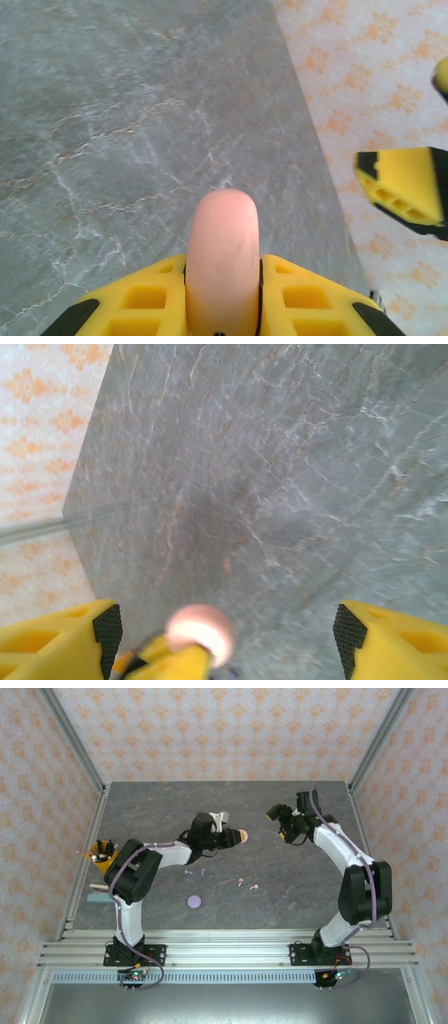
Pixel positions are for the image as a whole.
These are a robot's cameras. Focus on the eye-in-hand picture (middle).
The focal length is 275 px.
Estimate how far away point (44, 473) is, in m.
0.572
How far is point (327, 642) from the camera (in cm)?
24.1
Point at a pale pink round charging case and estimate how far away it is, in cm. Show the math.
Location: (201, 629)
Edge pixels: (171, 618), (233, 646)
Size in pixels = √((233 − 171)² + (646 − 618)²) = 68 px
Actual size ≈ 4.9 cm
Distance = focal length × actual size ÷ size in pixels = 275 × 4.9 ÷ 68 = 19.8 cm
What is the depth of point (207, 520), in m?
0.320
